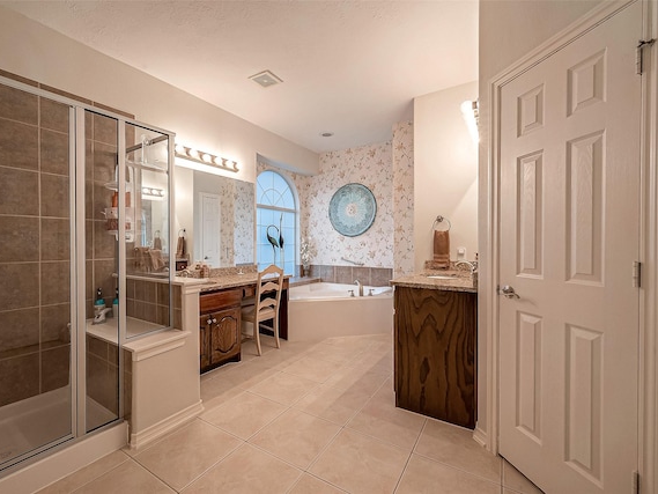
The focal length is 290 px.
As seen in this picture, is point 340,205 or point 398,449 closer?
point 398,449

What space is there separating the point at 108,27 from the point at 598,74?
2.94m

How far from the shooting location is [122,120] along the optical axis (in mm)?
1784

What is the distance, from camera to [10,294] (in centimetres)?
182

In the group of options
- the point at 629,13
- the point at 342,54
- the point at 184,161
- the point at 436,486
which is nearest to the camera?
the point at 629,13

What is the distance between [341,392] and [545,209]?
1.87 metres

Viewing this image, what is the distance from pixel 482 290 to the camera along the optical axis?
1736 millimetres

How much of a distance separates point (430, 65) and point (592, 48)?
5.28ft

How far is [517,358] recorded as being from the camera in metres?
1.53

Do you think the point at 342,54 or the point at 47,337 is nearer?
the point at 47,337

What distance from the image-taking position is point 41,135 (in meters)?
1.87

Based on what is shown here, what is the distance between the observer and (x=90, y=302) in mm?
1727

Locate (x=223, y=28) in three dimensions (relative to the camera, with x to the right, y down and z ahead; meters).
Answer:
(-0.78, -1.61, 2.08)

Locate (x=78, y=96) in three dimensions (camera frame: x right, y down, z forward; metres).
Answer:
(-1.91, -1.14, 2.09)

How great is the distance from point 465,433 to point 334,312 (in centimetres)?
204

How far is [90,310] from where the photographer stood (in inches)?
67.5

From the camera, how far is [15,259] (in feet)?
5.99

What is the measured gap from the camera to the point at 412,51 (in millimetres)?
2397

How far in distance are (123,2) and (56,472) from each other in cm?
278

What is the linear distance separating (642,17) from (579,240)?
0.80 m

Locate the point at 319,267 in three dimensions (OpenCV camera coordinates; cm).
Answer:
(-18, 38, 518)

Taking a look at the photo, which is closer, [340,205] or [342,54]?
[342,54]

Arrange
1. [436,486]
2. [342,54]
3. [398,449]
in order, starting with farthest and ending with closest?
[342,54] → [398,449] → [436,486]
